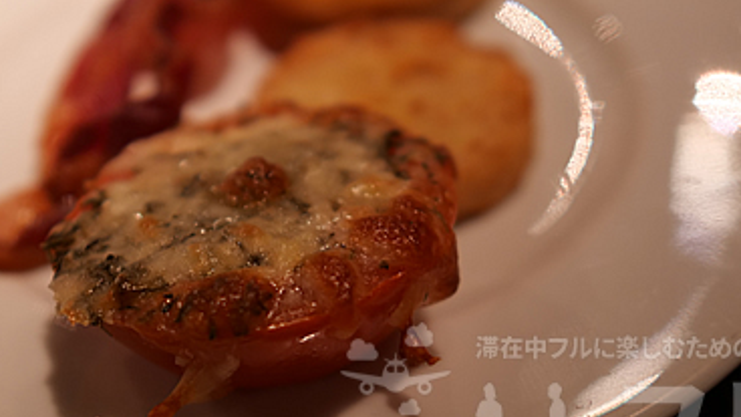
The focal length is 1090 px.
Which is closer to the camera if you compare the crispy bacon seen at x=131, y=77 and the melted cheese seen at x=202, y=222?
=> The melted cheese is in front.
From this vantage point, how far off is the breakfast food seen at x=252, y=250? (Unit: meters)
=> It's about 0.176 m away.
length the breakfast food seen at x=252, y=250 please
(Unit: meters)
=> Roughly 0.067 m at its longest.
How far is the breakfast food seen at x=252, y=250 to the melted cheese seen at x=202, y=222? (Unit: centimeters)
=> Estimated: 1.1 cm.
